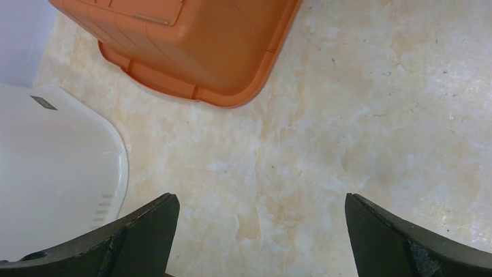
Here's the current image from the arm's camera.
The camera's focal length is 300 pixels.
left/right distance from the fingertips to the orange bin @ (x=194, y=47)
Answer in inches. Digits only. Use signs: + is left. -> 2.3
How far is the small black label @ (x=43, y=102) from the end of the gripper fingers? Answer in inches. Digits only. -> 15.6
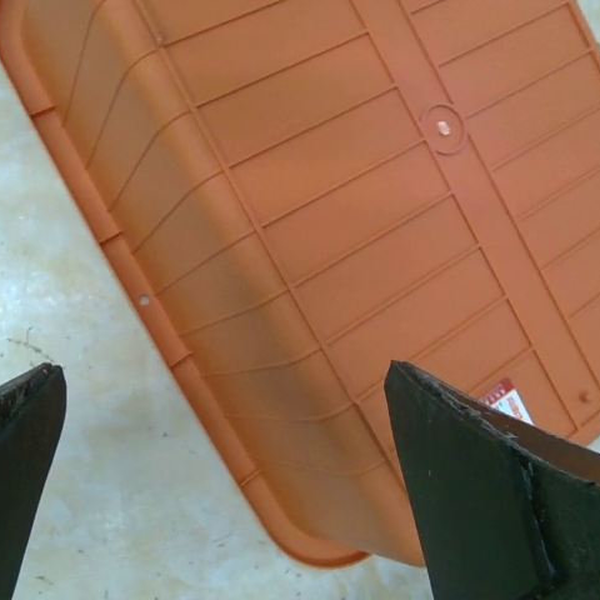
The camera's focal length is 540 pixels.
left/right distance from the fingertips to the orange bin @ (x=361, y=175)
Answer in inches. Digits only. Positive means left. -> -2.2
